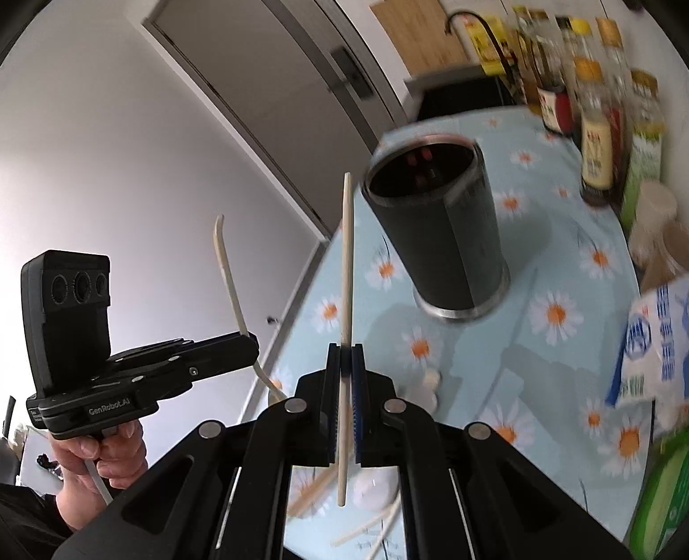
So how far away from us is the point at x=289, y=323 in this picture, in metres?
1.778 metres.
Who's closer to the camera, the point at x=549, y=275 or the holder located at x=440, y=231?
The holder located at x=440, y=231.
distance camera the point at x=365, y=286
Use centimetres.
38.3 centimetres.
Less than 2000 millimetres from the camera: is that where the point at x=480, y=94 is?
Yes.
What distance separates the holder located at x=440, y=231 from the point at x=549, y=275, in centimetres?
17.1 centimetres.
